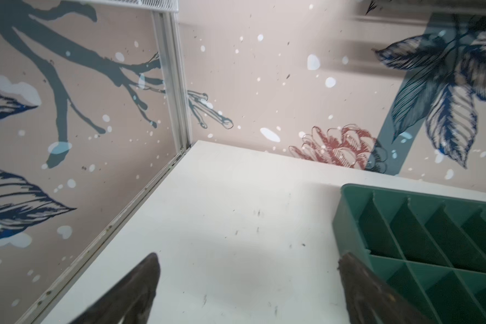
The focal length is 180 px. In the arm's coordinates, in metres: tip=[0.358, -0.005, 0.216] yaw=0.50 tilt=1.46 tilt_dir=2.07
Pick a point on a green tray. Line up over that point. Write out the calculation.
Green tray: pixel (435, 244)
Going straight down, the gripper lands: below the image
Error right in the image ≈ 0.284 m
Error up in the image ≈ 0.106 m
Image right, in the arm's axes = (cos(yaw), sin(yaw)) = (cos(0.50), sin(0.50)) = (0.878, 0.479)
Image up, in the arm's axes = (-sin(yaw), cos(yaw)) = (-0.479, 0.878)
Move = error right × image right + error up × image up = 0.284 × (0.878, 0.479) + 0.106 × (-0.479, 0.878) = (0.199, 0.229) m
Target = tip + move = (0.358, -0.005) + (0.199, 0.229) = (0.557, 0.224) m
Distance to move = √(0.199² + 0.229²) = 0.303 m
Lined up before the move (within 0.02 m)? 0.303 ≥ 0.02, so no
